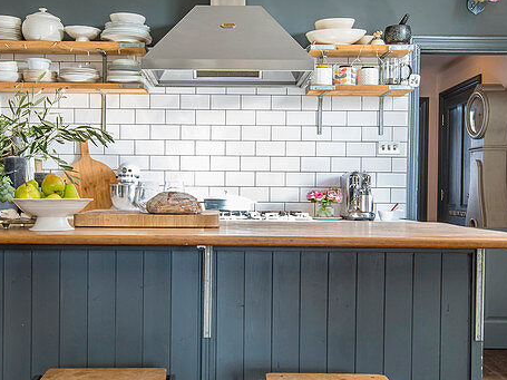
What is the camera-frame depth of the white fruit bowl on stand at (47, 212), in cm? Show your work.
Opposite edges: (12, 202), (91, 201)
Real size parallel to the image plane ≈ 24.6 cm
Apparent size = √((91 - 12)² + (202 - 201)²) = 79 px
Focal length ≈ 640 px
Depth = focal length · real size / apparent size = 640 · 24.6 / 79 = 199.3 cm
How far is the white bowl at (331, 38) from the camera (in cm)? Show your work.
Opposite edges: (305, 34), (365, 34)
Real size parallel to the image plane ≈ 37.5 cm
Apparent size = 365 - 305 = 60 px
Depth = focal length · real size / apparent size = 640 · 37.5 / 60 = 400.0 cm
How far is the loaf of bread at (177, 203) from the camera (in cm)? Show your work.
Opposite edges: (145, 204), (201, 204)
Real size parallel to the image plane ≈ 19.9 cm
Apparent size = 201 - 145 = 56 px
Depth = focal length · real size / apparent size = 640 · 19.9 / 56 = 227.4 cm
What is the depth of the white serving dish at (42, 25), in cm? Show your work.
Opposite edges: (21, 25), (63, 25)
Real size parallel to the image plane ≈ 26.1 cm
Apparent size = 63 - 21 = 42 px
Depth = focal length · real size / apparent size = 640 · 26.1 / 42 = 397.7 cm
